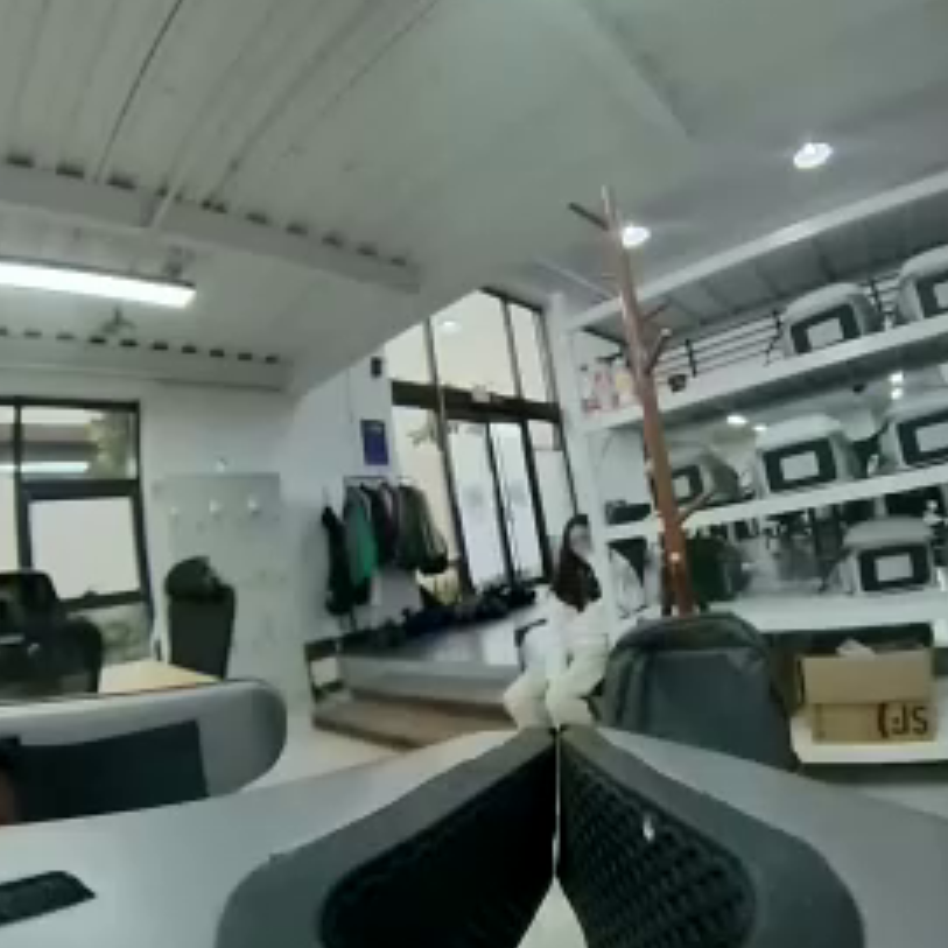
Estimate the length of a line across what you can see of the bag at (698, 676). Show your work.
Real span ≈ 27.9 cm
Edge pixels: (611, 656), (785, 697)
Span in pixels = sqrt((785 - 611)^2 + (697 - 656)^2) = 179 px
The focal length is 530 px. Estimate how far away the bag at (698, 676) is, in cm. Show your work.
Depth = focal length * real span / span in pixels = 530 * 27.9 / 179 = 82.6 cm
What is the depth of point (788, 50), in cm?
180.1
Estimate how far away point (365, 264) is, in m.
2.923
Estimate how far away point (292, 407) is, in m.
4.325
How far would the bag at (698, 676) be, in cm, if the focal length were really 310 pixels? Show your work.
Depth = focal length * real span / span in pixels = 310 * 27.9 / 179 = 48.3 cm
